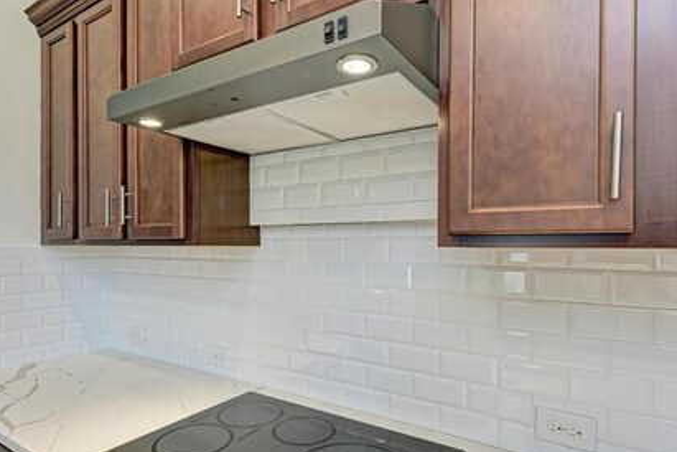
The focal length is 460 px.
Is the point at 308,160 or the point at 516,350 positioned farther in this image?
the point at 308,160

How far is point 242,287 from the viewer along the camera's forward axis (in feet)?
5.54

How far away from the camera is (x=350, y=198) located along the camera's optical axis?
54.9 inches

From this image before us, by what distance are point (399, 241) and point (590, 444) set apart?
673 mm

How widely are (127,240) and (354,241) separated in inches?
31.6

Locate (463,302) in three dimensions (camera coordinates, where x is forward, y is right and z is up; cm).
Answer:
(121, 33, -21)

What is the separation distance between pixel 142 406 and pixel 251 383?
38 centimetres

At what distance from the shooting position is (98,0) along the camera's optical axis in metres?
1.68

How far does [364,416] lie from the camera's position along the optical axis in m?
1.35

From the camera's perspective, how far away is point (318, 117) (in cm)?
116

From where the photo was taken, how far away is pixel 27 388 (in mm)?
1624

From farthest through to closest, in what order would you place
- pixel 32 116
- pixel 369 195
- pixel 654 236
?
pixel 32 116
pixel 369 195
pixel 654 236

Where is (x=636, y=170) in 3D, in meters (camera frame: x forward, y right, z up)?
(0.70, 0.45, 0.08)

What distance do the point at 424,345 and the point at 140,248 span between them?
4.58ft

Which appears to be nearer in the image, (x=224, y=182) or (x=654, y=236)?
(x=654, y=236)

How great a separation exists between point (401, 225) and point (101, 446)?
100 cm

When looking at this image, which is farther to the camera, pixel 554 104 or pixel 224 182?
pixel 224 182

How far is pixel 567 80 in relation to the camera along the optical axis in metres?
0.76

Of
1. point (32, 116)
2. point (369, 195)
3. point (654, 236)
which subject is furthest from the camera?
point (32, 116)

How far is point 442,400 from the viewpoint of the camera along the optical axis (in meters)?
1.23

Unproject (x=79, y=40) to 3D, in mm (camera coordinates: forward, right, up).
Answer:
(1766, -987, 703)

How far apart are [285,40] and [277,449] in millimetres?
965

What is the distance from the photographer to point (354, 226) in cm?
141
